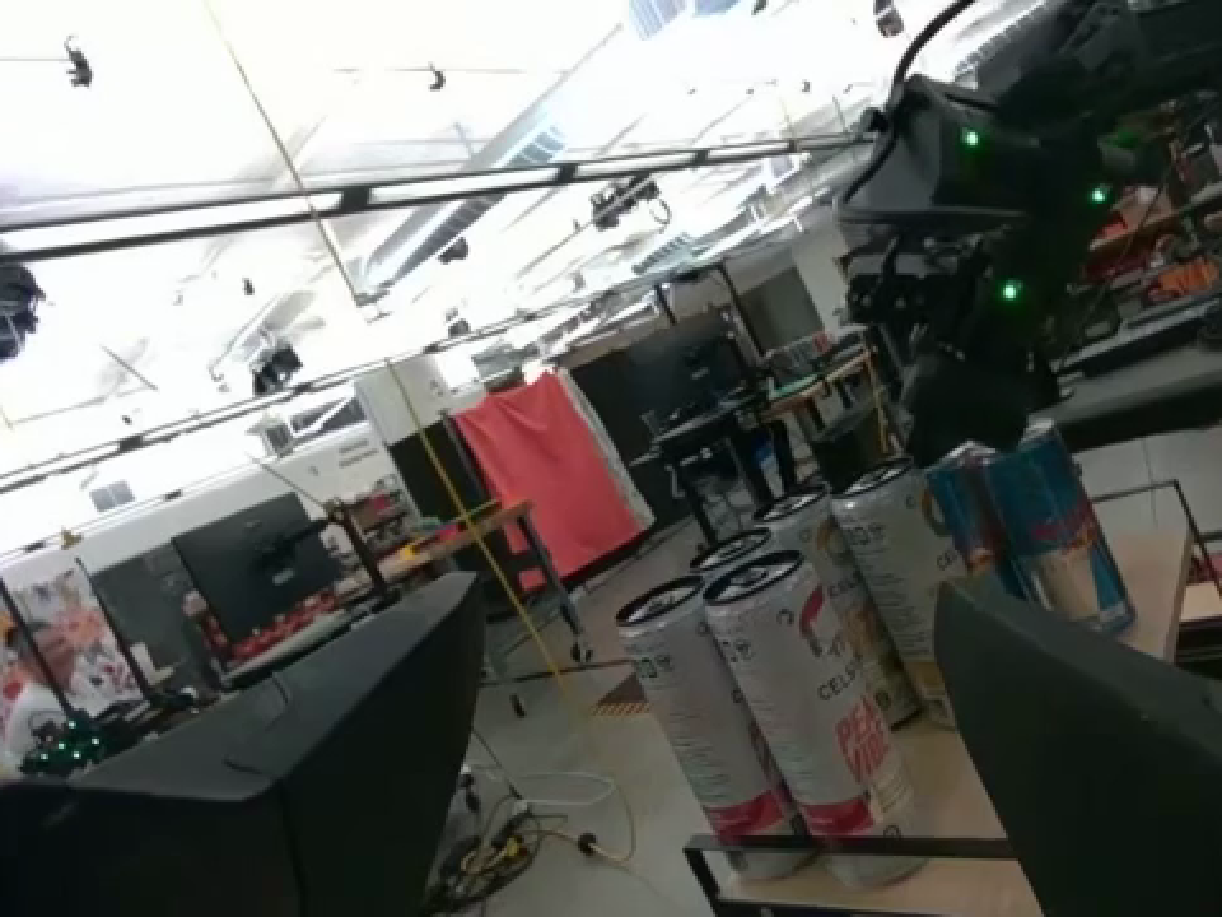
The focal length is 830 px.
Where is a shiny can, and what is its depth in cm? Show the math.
Position in the image: (688, 683)
Edge pixels: (653, 588), (754, 833)
Span in the image = √((754 - 653)² + (833 - 588)²) = 265 px
Real span ≈ 13.4 cm
Distance = focal length · real span / span in the image = 830 · 13.4 / 265 = 42.0 cm
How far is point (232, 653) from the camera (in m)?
2.859
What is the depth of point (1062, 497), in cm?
48.9
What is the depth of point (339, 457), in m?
4.740
